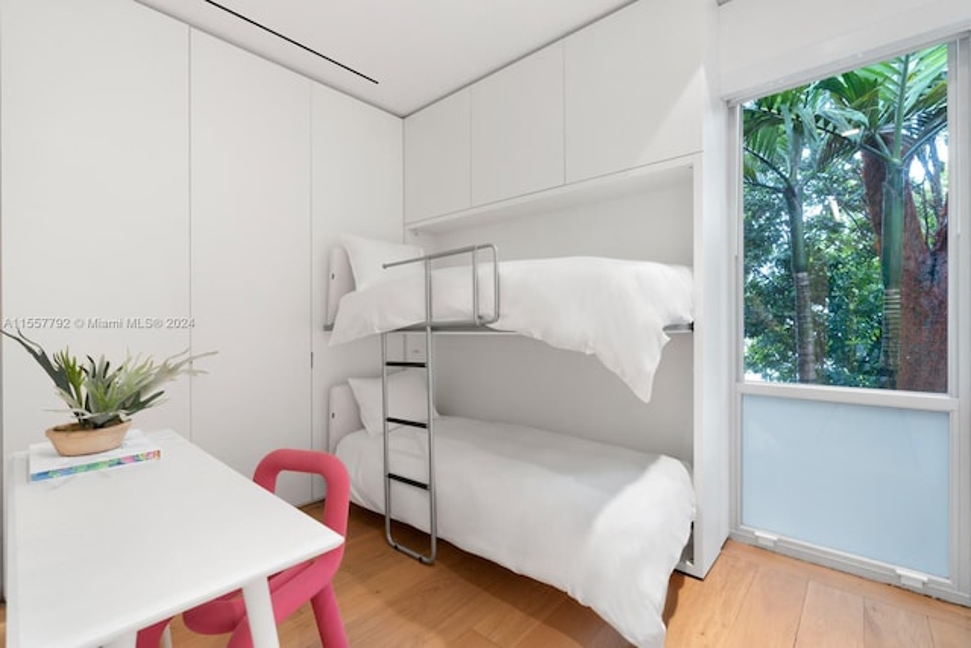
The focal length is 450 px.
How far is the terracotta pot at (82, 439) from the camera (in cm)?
116.9
